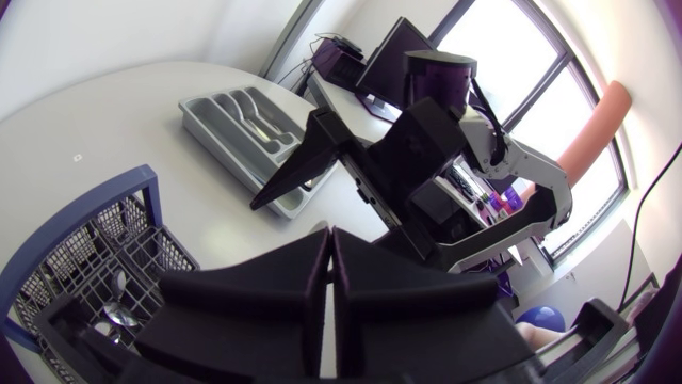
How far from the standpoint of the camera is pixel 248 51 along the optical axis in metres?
1.03

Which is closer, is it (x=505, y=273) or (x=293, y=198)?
(x=293, y=198)

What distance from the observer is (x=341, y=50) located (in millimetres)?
1194

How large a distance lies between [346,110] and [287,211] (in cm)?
81.1

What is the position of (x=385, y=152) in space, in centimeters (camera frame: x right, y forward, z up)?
(4.1, 18.0, 1.7)

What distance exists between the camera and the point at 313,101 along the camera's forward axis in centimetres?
148.4

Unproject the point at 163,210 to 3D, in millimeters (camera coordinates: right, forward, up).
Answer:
(-279, 331, -61)

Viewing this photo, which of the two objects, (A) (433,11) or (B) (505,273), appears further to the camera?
(B) (505,273)

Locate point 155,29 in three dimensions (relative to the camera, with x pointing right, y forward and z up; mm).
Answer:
(-526, 481, 432)

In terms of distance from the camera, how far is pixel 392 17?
1.72 m

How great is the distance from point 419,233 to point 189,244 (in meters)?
0.34

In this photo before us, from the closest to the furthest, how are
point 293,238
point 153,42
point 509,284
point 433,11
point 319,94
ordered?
point 293,238
point 153,42
point 319,94
point 433,11
point 509,284

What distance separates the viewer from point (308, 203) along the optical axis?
0.56 meters

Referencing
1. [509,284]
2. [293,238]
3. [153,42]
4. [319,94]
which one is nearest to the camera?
[293,238]

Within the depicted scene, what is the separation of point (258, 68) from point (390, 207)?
1.29 m

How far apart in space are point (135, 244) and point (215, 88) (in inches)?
23.83

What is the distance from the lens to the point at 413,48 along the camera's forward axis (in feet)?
3.61

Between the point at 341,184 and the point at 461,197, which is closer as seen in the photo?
the point at 341,184

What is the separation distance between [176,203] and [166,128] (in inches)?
7.89

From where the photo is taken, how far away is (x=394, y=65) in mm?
1139

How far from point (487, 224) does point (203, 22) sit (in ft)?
5.97

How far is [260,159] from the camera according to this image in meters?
0.52

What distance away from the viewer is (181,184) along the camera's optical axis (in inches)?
15.24
